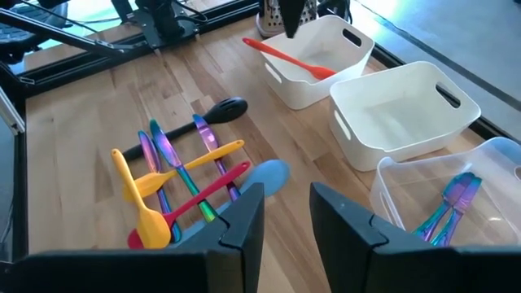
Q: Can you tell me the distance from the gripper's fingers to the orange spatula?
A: Around 43.5 cm to the orange spatula.
